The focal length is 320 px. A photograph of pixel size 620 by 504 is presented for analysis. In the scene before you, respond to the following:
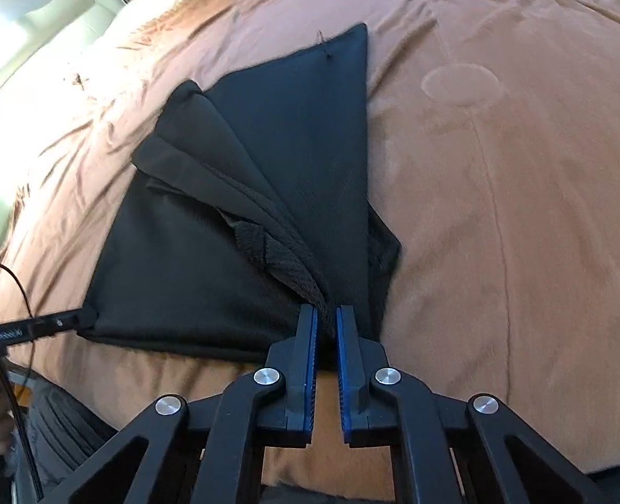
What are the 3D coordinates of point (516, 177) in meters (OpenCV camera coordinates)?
(0.111, -0.039, 0.150)

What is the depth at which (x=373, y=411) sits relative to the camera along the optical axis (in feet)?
0.236

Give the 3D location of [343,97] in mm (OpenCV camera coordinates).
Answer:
(25, -119, 234)

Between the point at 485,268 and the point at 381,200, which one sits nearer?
the point at 485,268

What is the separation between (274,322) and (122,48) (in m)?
1.185

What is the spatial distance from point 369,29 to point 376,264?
29.1 cm

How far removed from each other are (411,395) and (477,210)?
0.372 ft

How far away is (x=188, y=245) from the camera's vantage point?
0.222 metres

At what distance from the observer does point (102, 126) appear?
65.0 centimetres

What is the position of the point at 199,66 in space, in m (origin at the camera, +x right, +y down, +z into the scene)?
(-0.198, -0.320, 0.492)

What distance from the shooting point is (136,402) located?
182 millimetres

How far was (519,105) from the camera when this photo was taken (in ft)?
0.575

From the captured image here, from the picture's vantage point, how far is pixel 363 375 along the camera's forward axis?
81 millimetres

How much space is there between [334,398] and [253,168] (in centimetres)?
15.4

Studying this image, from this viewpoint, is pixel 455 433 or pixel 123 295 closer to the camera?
pixel 455 433

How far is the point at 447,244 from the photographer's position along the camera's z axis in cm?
14.8

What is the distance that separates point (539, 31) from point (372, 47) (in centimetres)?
17.5

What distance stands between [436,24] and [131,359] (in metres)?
0.406

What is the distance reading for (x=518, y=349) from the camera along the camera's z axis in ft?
0.362

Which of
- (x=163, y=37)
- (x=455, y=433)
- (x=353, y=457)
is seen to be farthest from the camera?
(x=163, y=37)

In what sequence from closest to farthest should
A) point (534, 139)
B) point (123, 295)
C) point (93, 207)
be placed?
point (534, 139) < point (123, 295) < point (93, 207)

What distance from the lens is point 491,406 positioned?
6.5 centimetres

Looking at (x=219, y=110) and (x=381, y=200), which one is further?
(x=219, y=110)
